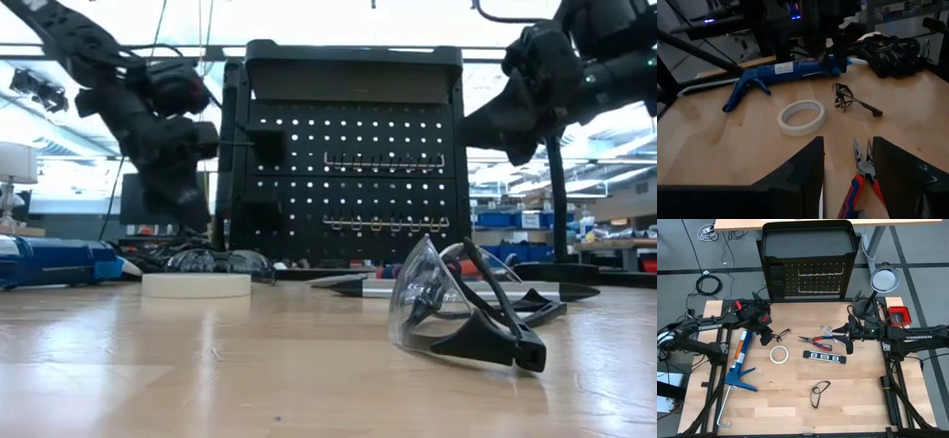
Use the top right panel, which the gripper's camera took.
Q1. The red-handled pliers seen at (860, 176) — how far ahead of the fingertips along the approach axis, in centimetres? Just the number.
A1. 11.8

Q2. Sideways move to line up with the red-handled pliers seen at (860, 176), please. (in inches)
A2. 1.2 right

